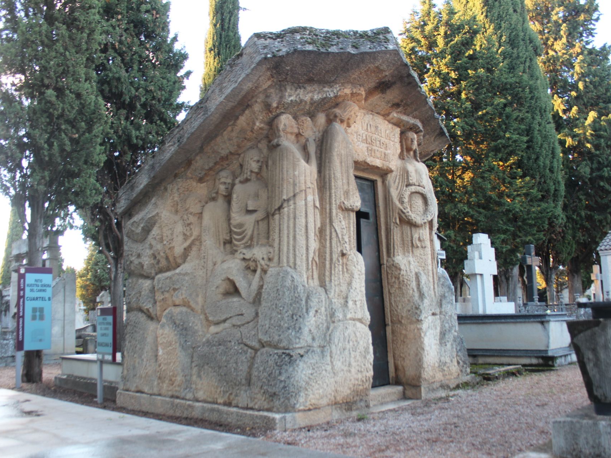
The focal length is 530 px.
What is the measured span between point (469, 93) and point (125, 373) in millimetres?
19429

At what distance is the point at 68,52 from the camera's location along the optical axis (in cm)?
1263

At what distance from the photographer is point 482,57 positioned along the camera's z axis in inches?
886

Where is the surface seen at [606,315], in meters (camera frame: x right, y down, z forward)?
(2.05, 0.59, 3.63)

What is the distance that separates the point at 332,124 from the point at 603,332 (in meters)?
3.68

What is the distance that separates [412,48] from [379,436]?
21692mm

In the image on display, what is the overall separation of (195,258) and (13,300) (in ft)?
38.9

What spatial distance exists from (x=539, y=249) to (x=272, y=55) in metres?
25.4

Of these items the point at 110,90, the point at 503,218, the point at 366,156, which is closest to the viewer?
the point at 366,156

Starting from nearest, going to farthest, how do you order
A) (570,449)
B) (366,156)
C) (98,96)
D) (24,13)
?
(570,449), (366,156), (24,13), (98,96)

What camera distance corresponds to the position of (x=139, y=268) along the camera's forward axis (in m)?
7.19

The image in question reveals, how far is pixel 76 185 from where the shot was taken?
533 inches

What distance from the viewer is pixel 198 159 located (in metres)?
6.56

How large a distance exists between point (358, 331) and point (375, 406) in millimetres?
960

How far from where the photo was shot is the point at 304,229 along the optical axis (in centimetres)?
565

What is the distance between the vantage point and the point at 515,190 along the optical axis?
73.1 feet

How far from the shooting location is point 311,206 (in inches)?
226

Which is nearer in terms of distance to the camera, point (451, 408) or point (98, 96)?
point (451, 408)

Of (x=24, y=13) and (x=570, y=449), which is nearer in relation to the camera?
(x=570, y=449)

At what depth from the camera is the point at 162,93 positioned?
60.9ft

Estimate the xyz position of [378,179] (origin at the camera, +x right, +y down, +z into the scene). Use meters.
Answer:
(1.00, -0.67, 7.25)

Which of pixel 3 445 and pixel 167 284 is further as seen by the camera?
pixel 167 284

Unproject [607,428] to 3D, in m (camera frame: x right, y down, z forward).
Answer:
(1.90, 1.26, 3.36)
